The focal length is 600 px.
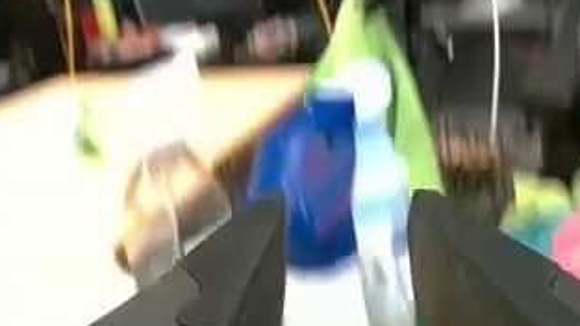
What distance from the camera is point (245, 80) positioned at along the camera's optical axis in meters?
1.336

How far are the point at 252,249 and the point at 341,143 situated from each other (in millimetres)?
163

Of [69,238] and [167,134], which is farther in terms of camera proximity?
[69,238]

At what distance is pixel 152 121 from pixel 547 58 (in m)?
0.468

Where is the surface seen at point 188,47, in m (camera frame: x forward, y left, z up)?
(2.413, 0.416, 0.474)

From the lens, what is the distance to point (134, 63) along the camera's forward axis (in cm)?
243.9

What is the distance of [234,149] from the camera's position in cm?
97.2

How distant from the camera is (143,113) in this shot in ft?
1.426

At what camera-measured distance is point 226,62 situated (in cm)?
229.0

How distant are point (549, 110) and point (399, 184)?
359mm

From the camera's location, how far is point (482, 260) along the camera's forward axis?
0.079 meters

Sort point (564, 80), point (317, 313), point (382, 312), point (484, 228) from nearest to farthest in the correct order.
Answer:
point (484, 228), point (317, 313), point (382, 312), point (564, 80)

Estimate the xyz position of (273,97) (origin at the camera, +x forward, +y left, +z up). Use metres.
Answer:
(1.174, 0.033, 0.131)

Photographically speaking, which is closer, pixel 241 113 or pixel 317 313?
pixel 317 313

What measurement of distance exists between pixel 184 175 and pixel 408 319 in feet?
0.648

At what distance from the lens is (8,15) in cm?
240.2

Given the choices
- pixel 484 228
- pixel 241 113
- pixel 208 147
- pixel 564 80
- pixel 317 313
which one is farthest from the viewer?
pixel 241 113

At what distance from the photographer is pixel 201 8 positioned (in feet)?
8.550

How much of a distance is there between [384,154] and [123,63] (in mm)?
2193

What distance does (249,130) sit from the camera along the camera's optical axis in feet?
3.345

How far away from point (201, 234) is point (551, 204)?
369 millimetres

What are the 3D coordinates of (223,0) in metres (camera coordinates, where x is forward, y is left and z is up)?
(2.560, 0.291, 0.706)

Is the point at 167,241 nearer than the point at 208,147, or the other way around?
the point at 167,241
